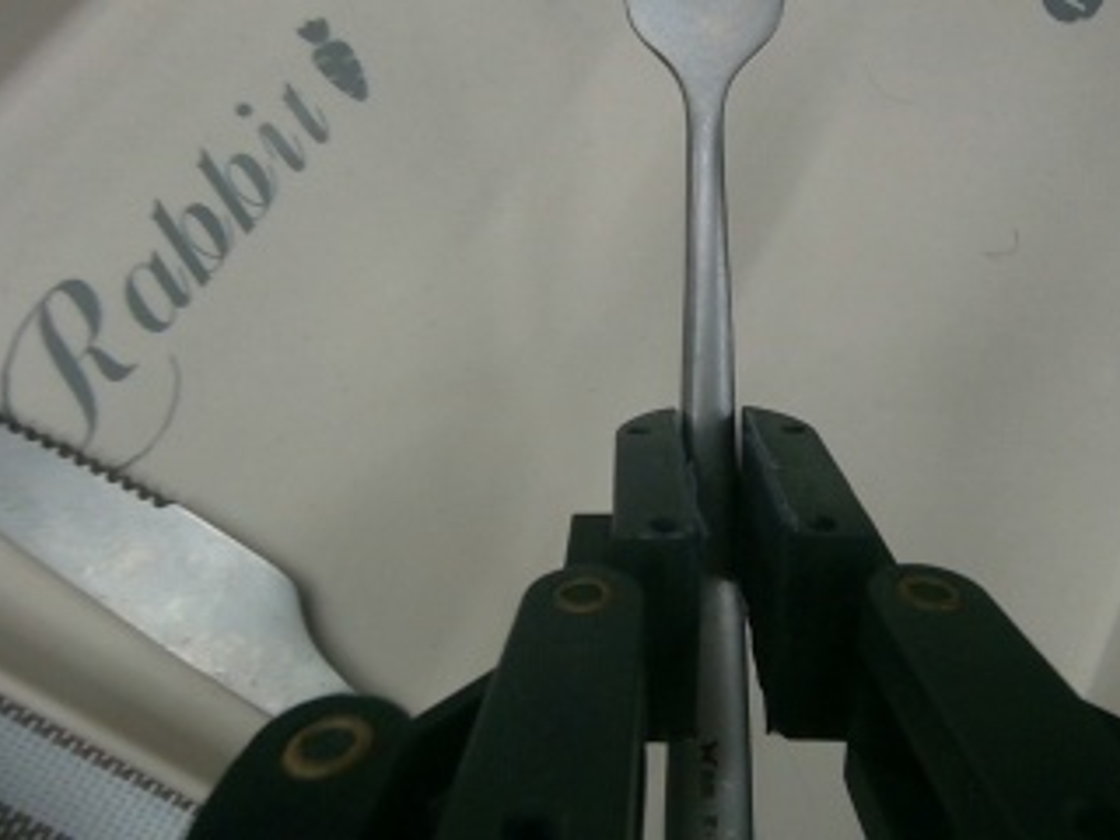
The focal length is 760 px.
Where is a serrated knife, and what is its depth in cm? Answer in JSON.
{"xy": [187, 586], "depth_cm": 13.6}
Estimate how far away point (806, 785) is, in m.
0.152
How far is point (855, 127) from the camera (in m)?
0.183
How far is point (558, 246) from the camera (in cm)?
16.2
